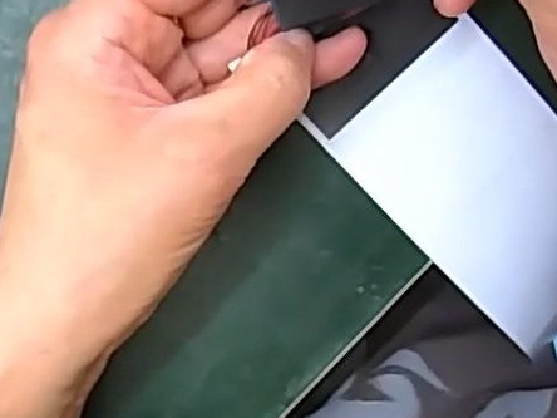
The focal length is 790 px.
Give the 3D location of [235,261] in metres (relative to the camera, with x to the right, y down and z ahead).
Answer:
(-0.014, 0.017, 0.284)

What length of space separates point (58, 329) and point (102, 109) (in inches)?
2.19

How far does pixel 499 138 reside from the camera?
26.9 centimetres

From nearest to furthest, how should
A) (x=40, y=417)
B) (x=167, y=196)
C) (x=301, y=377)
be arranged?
(x=167, y=196), (x=40, y=417), (x=301, y=377)

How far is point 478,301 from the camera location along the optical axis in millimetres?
288

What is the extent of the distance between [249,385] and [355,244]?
0.062 meters

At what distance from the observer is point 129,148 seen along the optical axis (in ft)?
0.679

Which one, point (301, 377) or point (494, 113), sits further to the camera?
point (301, 377)

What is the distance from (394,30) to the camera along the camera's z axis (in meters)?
0.262

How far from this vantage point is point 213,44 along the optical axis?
242mm

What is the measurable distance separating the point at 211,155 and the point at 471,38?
10.6 cm

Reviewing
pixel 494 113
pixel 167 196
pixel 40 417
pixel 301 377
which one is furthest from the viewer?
pixel 301 377

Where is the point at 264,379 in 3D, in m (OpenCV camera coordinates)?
(-0.004, 0.058, 0.293)

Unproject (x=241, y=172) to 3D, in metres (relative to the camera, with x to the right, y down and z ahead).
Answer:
(-0.009, -0.010, 0.214)

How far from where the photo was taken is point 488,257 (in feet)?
0.931

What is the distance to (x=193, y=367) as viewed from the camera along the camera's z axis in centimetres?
29.2

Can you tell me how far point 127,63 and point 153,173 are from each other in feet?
0.099

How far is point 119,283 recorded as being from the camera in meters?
0.211

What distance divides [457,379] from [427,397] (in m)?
0.019

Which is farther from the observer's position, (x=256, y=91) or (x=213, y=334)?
(x=213, y=334)

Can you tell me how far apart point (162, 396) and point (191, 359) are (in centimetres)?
1.6

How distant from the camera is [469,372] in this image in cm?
33.5
